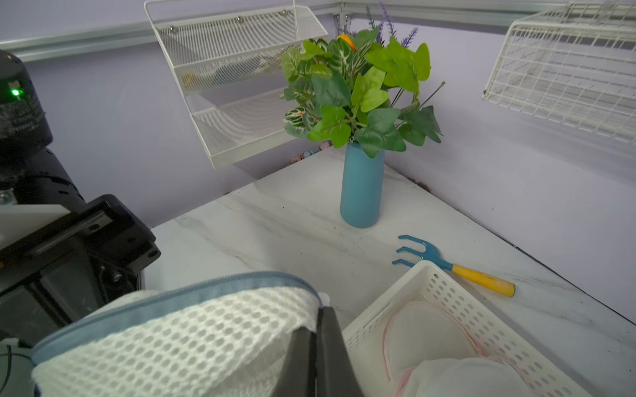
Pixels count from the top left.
> Tell me the depth offset from point x=428, y=109 to point x=246, y=144. Tell me briefly.
Point x=246, y=144 is more remote from the camera than point x=428, y=109 by 13.6 cm.
> In terms of depth, which comes first from the camera: point x=319, y=158 or point x=573, y=277? Tell me briefly.
The nearer to the camera, of point x=319, y=158 and point x=573, y=277, is point x=573, y=277.
> Of point x=318, y=209 and point x=388, y=115, which lies nearer to the camera? Tell me briefly.
Looking at point x=318, y=209 and point x=388, y=115, what sits nearer the lens is point x=388, y=115.
